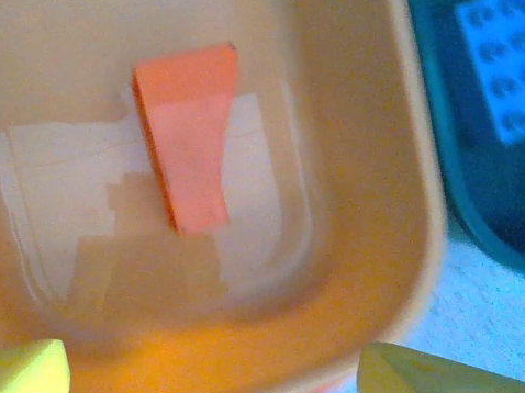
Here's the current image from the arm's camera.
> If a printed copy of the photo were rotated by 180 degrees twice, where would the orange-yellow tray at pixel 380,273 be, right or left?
right
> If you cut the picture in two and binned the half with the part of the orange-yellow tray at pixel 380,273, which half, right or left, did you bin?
right
